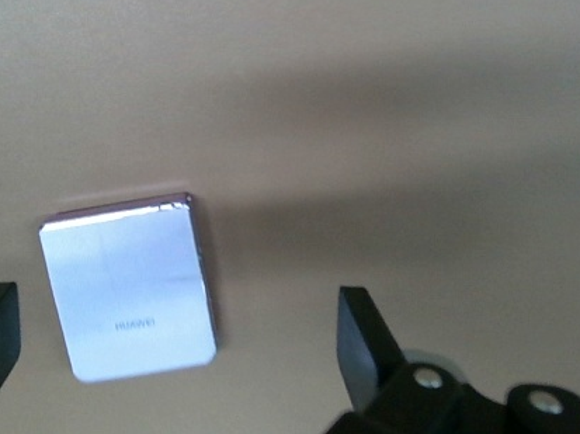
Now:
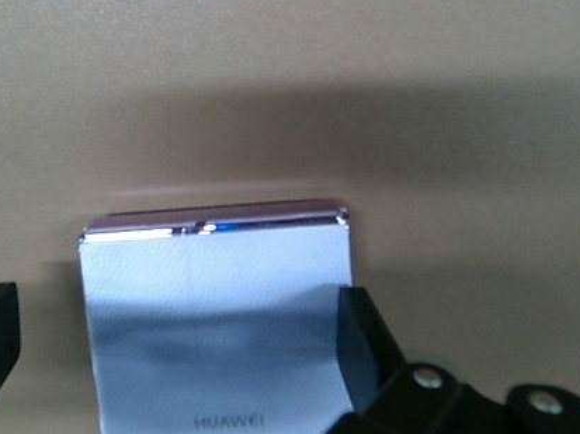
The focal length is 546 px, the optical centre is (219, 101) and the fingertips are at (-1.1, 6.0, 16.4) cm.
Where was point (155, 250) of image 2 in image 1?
[108, 230]
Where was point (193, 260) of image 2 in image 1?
[141, 236]
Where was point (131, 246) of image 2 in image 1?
[87, 229]
